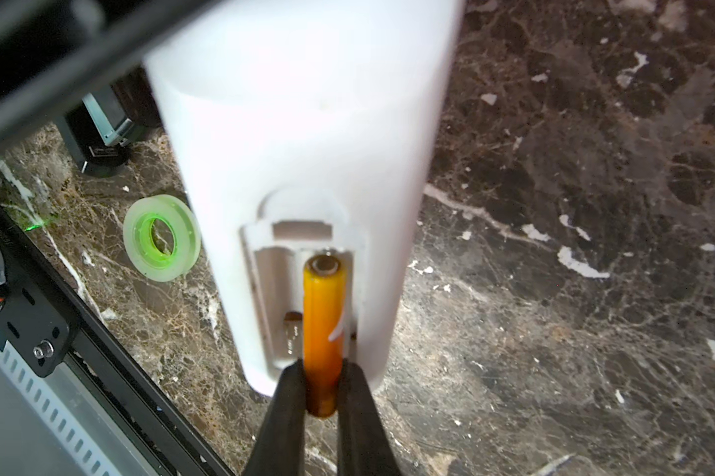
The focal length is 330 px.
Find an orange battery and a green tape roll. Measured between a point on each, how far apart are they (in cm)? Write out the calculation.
Orange battery: at (323, 272), depth ≈ 7.5 cm
Green tape roll: at (158, 264), depth ≈ 21.1 cm
Difference in the image plane ≈ 10.5 cm
Depth difference = 21.1 - 7.5 = 13.6 cm
Straight-line distance = sqrt(difference in the image plane^2 + depth difference^2) = sqrt(10.5^2 + 13.6^2) = 17.2 cm
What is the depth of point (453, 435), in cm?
17.9
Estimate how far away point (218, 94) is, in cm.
5.1
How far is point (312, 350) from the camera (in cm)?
8.2
